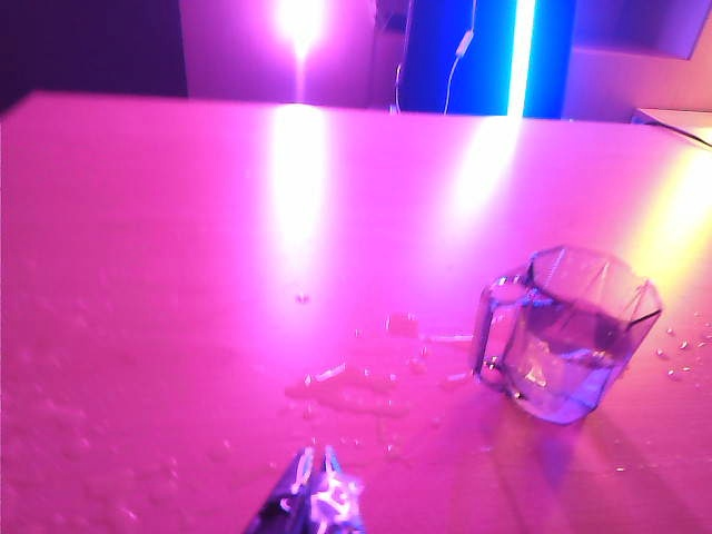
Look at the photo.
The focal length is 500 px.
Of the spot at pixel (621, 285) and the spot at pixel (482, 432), the spot at pixel (482, 432) is lower.
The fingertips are 18.8 centimeters off the work surface.
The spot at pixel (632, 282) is 9.6 centimeters above the work surface.
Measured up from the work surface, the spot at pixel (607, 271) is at 9.4 centimeters.
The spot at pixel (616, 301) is 8.0 centimeters above the work surface.
